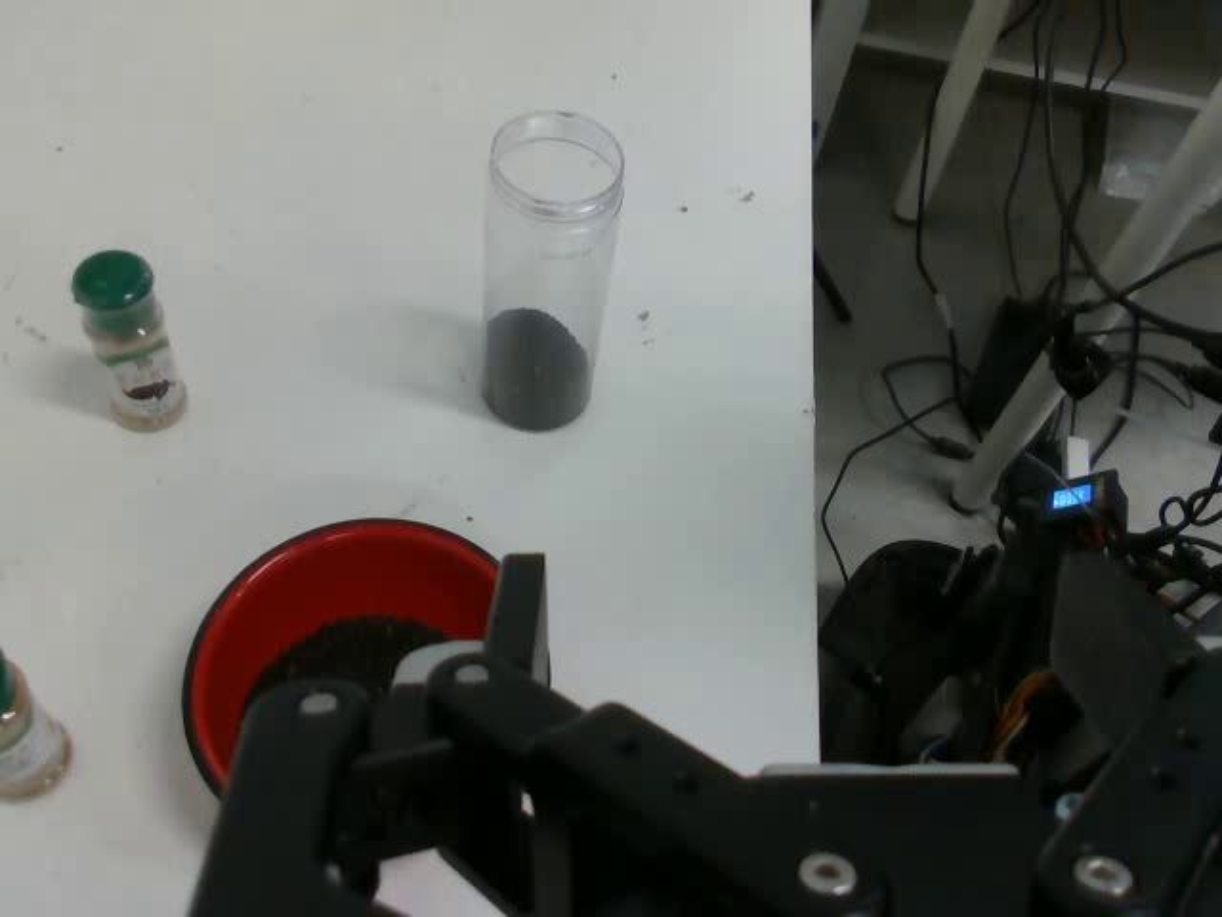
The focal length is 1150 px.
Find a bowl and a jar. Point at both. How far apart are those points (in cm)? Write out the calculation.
Bowl: at (358, 568), depth ≈ 55.4 cm
Jar: at (558, 163), depth ≈ 54.2 cm
Offset in the image plane ≈ 21.4 cm
Depth offset = 55.4 - 54.2 = 1.2 cm
Total distance = √(offset in the image plane² + depth offset²) = √(21.4² + 1.2²) = 21.4 cm
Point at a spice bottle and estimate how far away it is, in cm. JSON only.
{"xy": [111, 281], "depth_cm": 55.1}
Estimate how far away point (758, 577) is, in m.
0.62
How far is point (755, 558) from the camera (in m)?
0.63
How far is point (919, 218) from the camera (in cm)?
143.5
